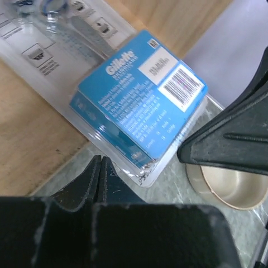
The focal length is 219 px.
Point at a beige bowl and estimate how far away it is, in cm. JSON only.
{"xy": [229, 184], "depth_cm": 41.5}
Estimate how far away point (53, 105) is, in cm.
15.0
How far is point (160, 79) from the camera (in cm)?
15.6
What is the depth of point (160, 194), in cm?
37.9
